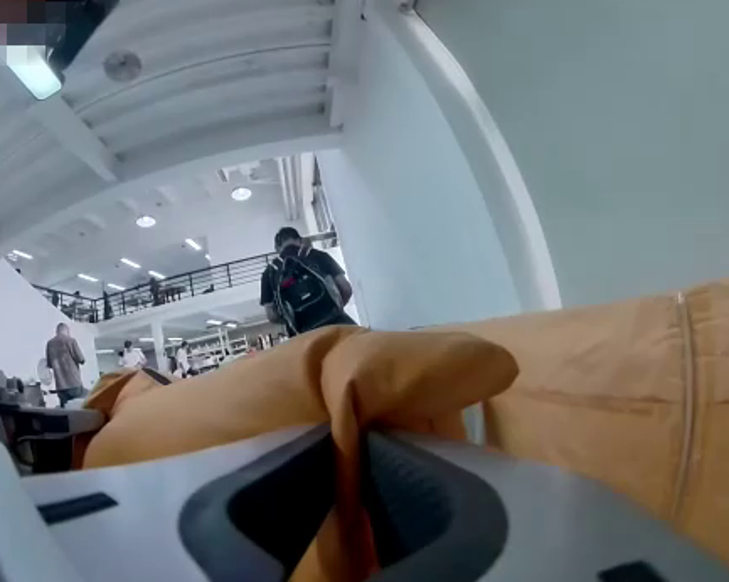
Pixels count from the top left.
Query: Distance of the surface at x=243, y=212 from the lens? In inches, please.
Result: 212.2 in
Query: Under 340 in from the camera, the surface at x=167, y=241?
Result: yep
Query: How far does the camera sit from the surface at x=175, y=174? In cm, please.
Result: 164.4 cm
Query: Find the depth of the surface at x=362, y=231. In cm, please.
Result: 208.1 cm
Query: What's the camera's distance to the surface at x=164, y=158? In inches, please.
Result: 60.6 in
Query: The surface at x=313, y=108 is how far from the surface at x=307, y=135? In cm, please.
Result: 27.8 cm
